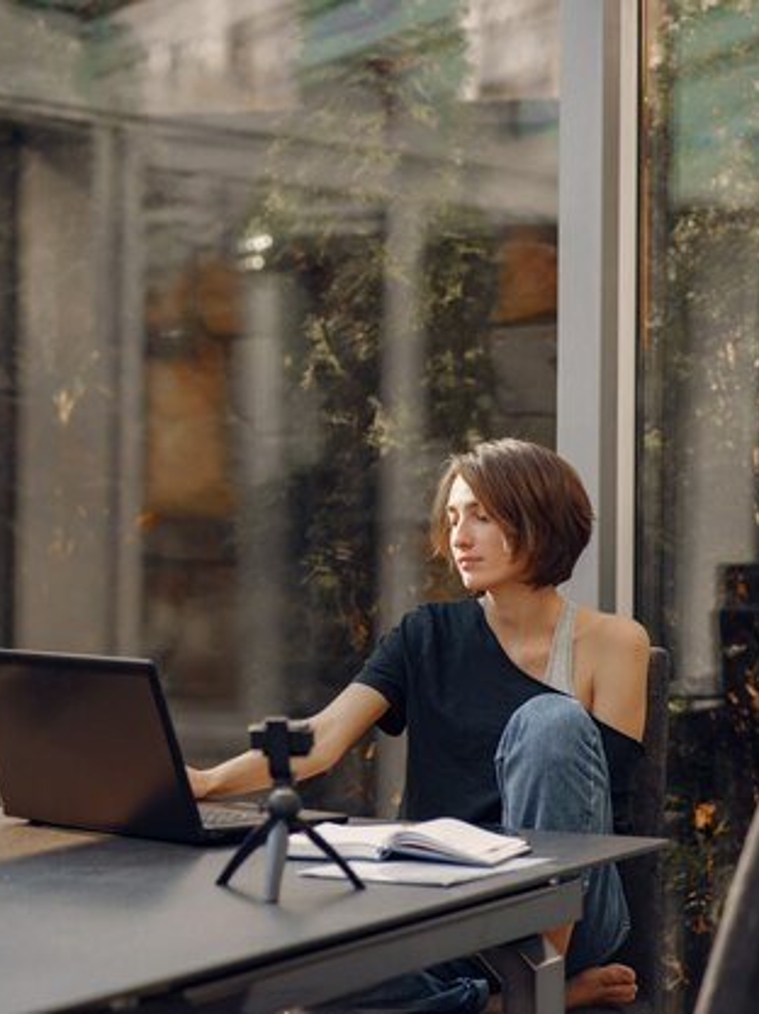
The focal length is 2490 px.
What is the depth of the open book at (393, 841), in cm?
304.7
